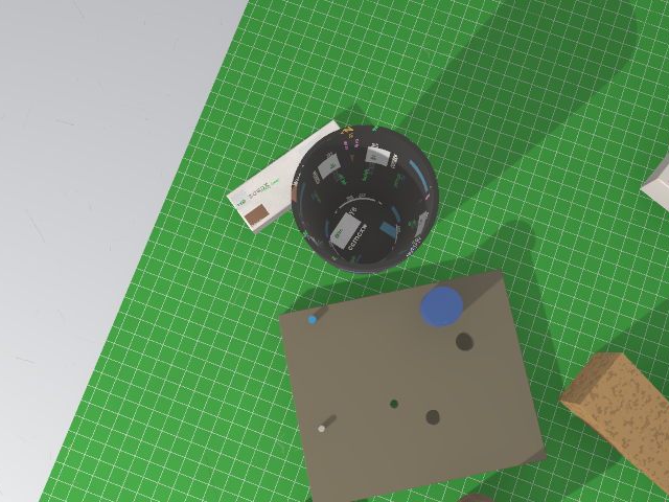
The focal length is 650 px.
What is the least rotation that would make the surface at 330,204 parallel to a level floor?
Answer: 78°
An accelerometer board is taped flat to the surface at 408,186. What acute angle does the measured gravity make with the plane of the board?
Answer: 7°
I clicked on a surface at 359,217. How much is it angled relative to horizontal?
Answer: 0°
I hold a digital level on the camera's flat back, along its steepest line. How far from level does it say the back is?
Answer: 9°
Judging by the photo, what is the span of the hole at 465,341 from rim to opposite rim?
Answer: 1.3 centimeters
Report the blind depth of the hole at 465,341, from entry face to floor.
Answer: 1.4 centimeters
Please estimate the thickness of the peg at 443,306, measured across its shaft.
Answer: 2.6 centimeters
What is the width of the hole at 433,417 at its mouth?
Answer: 1.0 centimeters
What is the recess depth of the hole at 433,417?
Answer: 0.7 centimeters
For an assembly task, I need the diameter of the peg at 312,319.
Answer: 0.5 centimeters
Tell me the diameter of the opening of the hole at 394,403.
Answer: 0.6 centimeters
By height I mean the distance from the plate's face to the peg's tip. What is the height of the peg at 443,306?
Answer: 2.8 centimeters
